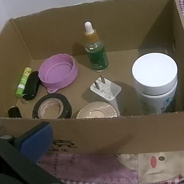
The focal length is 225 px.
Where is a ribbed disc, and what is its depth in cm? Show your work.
Location: (96, 111)
Opposite edges: (79, 110), (115, 108)
Apparent span = sqrt((115 - 79)^2 + (110 - 108)^2) = 36 px
True span ≈ 5.0 cm
Depth = focal length * true span / apparent span = 225 * 5.0 / 36 = 31.2 cm
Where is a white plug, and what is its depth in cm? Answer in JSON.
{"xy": [105, 88], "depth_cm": 31.5}
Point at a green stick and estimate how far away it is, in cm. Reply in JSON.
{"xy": [23, 82], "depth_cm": 39.8}
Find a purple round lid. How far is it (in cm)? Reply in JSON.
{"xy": [60, 71], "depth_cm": 40.6}
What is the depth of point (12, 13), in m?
1.15
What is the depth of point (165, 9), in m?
0.36
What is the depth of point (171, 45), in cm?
41.0
